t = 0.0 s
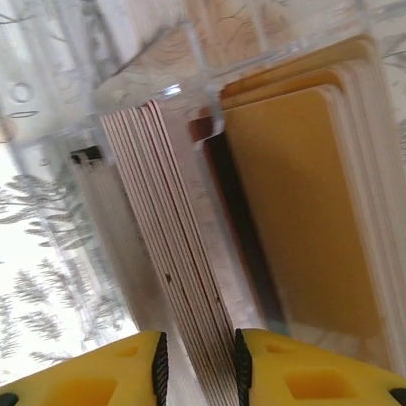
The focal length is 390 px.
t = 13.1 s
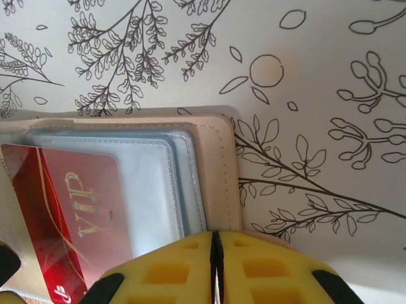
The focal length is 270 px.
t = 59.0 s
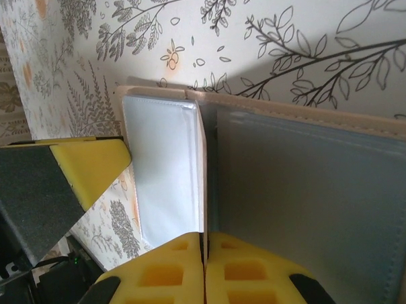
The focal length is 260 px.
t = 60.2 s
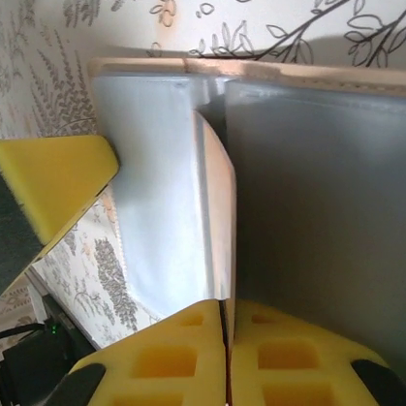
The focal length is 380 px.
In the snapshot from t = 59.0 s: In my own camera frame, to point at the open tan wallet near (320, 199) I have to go up.
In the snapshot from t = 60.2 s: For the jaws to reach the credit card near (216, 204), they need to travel 3 millimetres to the left, 22 millimetres up and 19 millimetres forward.
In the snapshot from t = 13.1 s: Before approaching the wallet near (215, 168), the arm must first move 1 millimetre to the left and 30 millimetres up.
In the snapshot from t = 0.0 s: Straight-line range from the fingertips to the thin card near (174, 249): 25 millimetres.
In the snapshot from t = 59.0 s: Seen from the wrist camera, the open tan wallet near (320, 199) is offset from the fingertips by 35 millimetres to the right.
